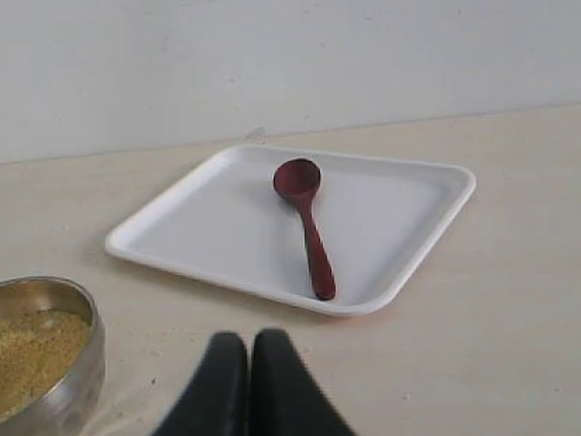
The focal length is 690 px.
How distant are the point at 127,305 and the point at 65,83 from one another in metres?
0.321

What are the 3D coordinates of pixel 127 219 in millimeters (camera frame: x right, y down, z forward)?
(-147, 1, 619)

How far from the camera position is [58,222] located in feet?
2.110

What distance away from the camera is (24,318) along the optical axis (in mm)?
436

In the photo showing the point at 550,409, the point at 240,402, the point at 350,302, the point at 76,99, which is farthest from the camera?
the point at 76,99

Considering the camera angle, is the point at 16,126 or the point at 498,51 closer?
the point at 498,51

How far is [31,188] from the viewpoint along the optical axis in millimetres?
722

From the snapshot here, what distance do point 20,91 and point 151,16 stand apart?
18.2cm

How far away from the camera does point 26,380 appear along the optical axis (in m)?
0.402

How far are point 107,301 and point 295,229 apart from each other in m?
0.154

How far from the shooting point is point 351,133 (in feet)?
2.248

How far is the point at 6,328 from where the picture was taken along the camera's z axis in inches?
17.08

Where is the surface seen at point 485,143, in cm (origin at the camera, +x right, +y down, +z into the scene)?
(17.0, -6.6, 61.7)

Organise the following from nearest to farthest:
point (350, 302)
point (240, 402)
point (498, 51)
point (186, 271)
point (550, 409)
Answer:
1. point (240, 402)
2. point (550, 409)
3. point (350, 302)
4. point (186, 271)
5. point (498, 51)

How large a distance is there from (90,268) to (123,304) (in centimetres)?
6.8

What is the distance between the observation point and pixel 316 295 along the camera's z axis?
469 mm

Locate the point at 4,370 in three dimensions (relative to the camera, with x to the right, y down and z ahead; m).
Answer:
(-0.171, 0.091, 0.412)

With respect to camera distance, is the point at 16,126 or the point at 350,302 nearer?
the point at 350,302

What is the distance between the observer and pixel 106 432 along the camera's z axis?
15.91 inches

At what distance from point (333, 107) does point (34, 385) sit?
406mm

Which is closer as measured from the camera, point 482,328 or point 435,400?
point 435,400

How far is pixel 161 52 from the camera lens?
687mm

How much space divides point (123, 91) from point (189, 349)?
360 mm
